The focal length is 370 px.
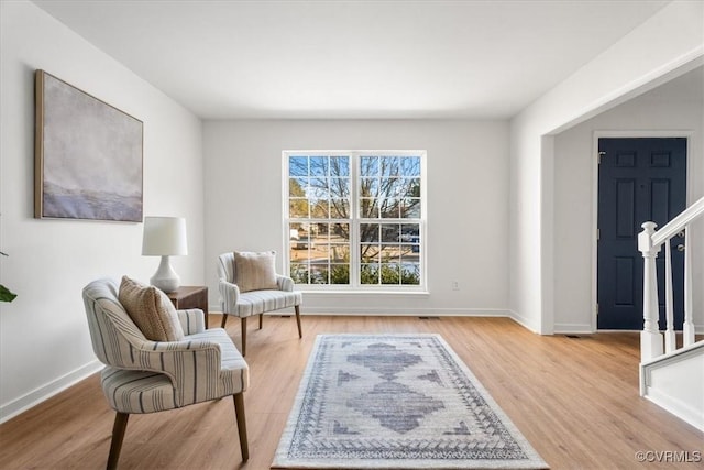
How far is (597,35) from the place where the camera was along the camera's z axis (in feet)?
8.99

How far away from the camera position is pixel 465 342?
370 cm

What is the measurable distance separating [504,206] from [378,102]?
82.9 inches

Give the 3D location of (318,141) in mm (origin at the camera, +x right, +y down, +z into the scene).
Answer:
(-434, -1210, 4848)

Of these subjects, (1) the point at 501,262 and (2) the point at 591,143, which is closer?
(2) the point at 591,143

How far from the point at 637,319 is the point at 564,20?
326 centimetres

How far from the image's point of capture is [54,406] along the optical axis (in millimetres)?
2361

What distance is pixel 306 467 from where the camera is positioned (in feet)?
5.75

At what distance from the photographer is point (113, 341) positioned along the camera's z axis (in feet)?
5.57

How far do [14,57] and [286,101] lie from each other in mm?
2324

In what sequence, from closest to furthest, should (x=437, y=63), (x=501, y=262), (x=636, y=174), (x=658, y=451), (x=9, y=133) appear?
(x=658, y=451) → (x=9, y=133) → (x=437, y=63) → (x=636, y=174) → (x=501, y=262)

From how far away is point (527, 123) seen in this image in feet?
14.1

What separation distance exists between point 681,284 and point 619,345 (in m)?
1.08

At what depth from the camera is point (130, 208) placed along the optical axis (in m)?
3.30

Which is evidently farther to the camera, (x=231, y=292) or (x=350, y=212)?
(x=350, y=212)

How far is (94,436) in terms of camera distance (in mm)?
2027

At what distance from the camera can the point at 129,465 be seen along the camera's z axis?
1766mm

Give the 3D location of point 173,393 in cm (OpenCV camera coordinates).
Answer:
(-82, 73, 173)

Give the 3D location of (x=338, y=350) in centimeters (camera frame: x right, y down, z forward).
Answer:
(-12, 105, 340)

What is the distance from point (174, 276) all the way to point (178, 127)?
78.1 inches

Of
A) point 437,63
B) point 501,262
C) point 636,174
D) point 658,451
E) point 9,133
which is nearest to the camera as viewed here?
point 658,451

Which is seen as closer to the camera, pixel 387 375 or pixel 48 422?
pixel 48 422

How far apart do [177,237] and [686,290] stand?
3675 millimetres
